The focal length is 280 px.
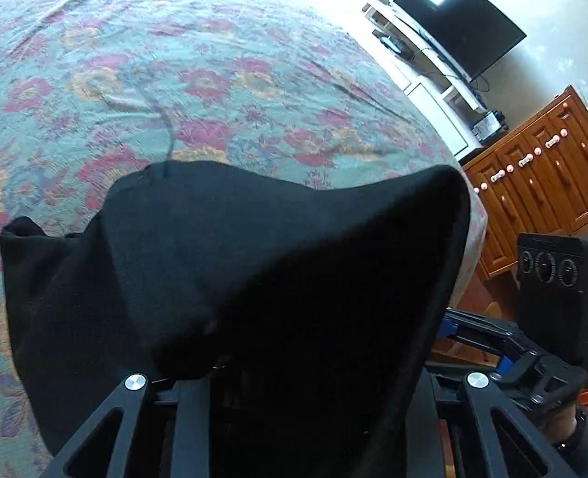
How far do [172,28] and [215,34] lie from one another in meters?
0.08

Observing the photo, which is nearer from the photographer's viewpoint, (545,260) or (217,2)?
(545,260)

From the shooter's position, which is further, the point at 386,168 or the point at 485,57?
the point at 485,57

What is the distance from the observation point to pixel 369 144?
427mm

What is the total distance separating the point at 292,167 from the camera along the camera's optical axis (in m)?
0.32

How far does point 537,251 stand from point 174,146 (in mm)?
320

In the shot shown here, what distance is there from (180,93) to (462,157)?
149.6 cm

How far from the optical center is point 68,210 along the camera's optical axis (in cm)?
17.4

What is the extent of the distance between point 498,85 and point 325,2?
1347 millimetres

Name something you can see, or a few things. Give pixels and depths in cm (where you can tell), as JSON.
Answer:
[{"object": "television", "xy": [457, 20], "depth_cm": 108.1}, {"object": "cloth", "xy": [287, 277]}, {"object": "bedspread", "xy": [167, 66], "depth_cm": 29.1}, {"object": "wooden dresser", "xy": [549, 185]}]

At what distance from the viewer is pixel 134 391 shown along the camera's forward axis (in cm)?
6.6

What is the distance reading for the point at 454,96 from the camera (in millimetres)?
1273

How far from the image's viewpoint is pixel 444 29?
1.17 m

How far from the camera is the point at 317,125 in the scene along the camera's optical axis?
0.38 metres

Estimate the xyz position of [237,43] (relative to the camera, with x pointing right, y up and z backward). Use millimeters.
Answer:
(-100, 333, -388)

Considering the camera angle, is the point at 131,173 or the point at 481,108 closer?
the point at 131,173

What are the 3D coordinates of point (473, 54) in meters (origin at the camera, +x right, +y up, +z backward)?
(1.012, 1.055, -1.096)

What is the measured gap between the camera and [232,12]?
438mm
